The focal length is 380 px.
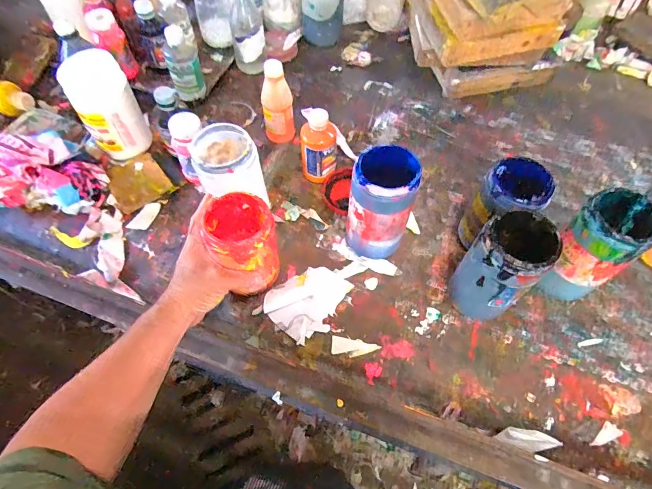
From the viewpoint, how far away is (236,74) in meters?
0.899

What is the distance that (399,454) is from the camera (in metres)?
1.282

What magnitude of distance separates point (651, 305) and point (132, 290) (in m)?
0.848

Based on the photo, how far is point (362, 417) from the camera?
511 mm

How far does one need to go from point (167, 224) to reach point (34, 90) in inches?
18.26

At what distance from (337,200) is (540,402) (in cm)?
45.6

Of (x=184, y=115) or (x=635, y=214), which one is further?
(x=184, y=115)

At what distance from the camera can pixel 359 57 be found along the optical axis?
3.140 ft

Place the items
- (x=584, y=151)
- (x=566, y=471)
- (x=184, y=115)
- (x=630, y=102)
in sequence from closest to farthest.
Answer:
(x=566, y=471), (x=184, y=115), (x=584, y=151), (x=630, y=102)

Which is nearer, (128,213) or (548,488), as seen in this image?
(548,488)

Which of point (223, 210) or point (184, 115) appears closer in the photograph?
point (223, 210)

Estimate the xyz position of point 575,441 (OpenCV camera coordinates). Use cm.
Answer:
(34.1, 27.0, 49.5)

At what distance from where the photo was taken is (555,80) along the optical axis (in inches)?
36.11

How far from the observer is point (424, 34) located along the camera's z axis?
0.831 metres

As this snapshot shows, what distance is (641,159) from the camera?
0.792 meters

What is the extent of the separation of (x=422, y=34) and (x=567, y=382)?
0.714 metres

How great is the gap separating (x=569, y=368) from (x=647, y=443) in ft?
0.427

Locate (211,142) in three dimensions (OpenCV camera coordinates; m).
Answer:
(-0.178, -0.155, 0.622)

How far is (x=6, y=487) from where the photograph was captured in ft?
0.939

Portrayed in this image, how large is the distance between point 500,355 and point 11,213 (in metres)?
0.883

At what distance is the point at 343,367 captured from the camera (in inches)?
21.77

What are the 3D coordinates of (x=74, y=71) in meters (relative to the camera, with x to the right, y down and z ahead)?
(-0.397, -0.268, 0.645)

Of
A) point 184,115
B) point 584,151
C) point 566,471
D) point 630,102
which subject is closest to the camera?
point 566,471
